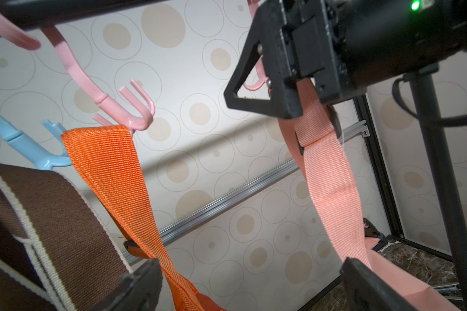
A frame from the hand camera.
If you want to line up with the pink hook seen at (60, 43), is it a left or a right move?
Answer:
left
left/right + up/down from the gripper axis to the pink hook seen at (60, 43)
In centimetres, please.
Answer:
left: 14.5 cm / up: 10.1 cm
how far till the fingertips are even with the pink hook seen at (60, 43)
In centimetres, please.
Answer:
9.8 cm
